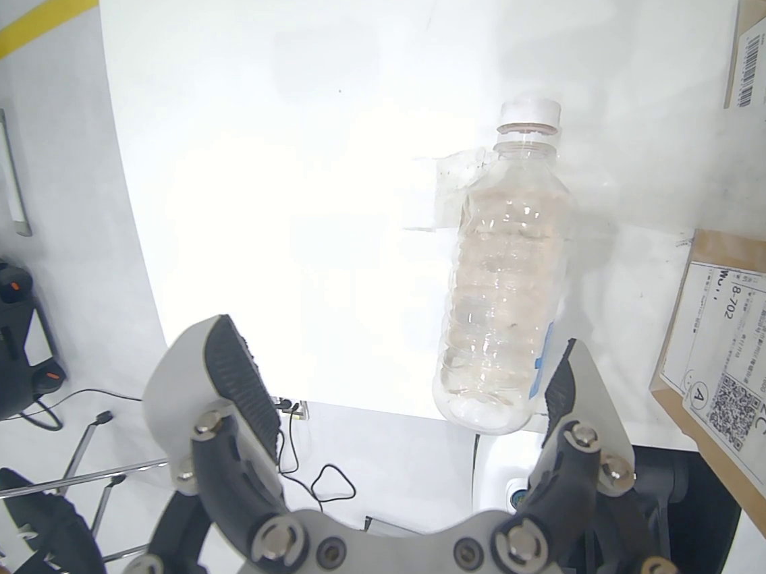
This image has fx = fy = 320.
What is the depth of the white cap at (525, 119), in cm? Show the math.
Actual size: about 2.8 cm
Endpoints: (500, 118), (560, 121)
Size in the image = sqrt((560 - 500)^2 + (121 - 118)^2) = 60 px
Depth = focal length * actual size / size in the image = 320 * 2.8 / 60 = 14.9 cm
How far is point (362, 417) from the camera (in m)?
1.061
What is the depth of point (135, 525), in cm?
164.6
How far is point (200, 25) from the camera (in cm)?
21.1
